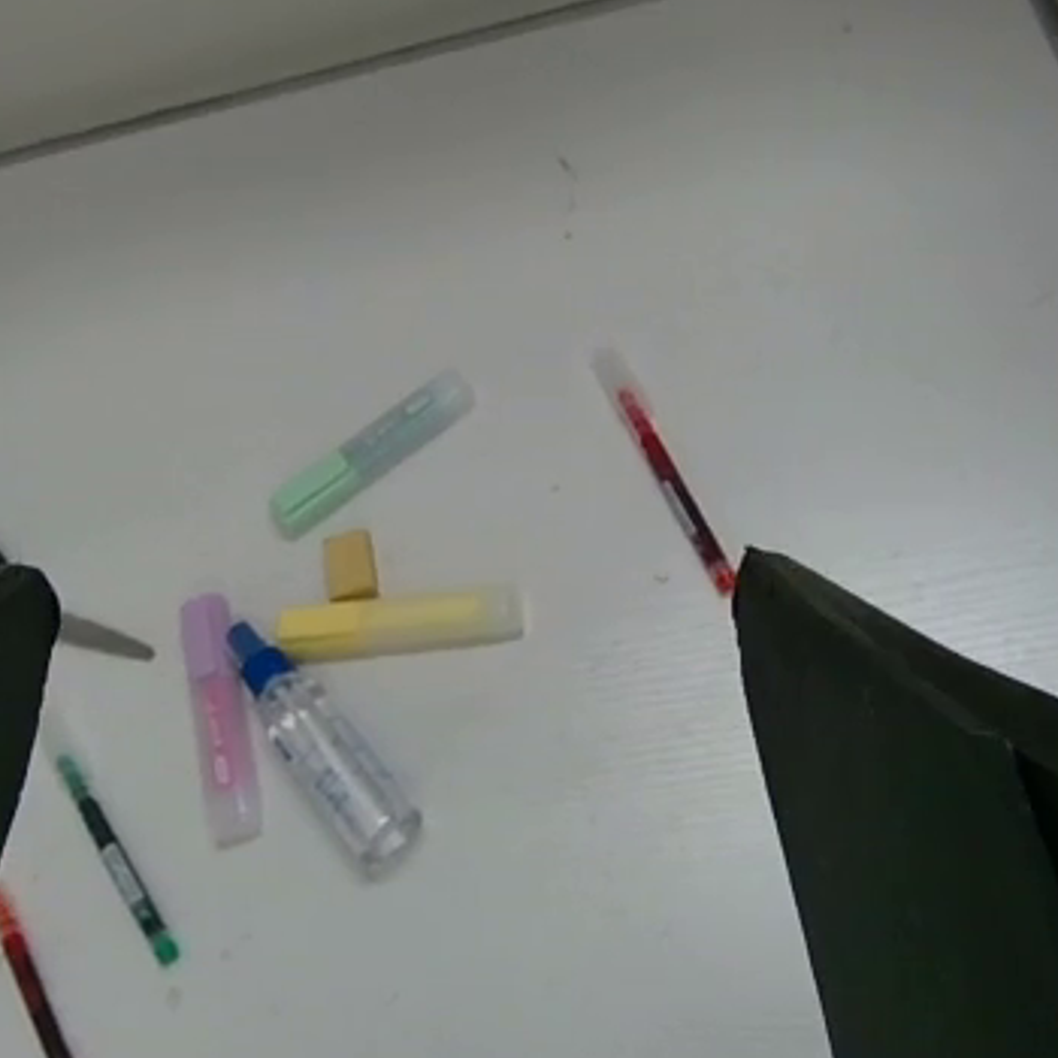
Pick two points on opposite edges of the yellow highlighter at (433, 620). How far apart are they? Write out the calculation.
Actual size ~ 11.3 cm
Endpoints: (279, 637), (522, 611)
Size in pixels = sqrt((522 - 279)**2 + (637 - 611)**2) = 244 px
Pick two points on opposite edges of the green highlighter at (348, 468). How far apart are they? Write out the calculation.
Actual size ~ 11.9 cm
Endpoints: (276, 521), (467, 382)
Size in pixels = sqrt((467 - 276)**2 + (521 - 382)**2) = 236 px
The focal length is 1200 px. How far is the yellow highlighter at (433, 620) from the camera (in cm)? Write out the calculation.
Distance from the camera = focal length * actual size / size in pixels = 1200 * 11.3 / 244 = 55.6 cm
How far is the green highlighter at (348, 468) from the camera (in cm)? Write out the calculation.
Distance from the camera = focal length * actual size / size in pixels = 1200 * 11.9 / 236 = 60.5 cm
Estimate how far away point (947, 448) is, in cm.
52.8
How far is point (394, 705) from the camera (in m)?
0.538
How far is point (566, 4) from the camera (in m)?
0.761
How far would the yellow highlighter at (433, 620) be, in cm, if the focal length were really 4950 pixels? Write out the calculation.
Distance from the camera = focal length * actual size / size in pixels = 4950 * 11.3 / 244 = 229.2 cm
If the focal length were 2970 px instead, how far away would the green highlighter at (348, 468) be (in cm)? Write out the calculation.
Distance from the camera = focal length * actual size / size in pixels = 2970 * 11.9 / 236 = 149.8 cm
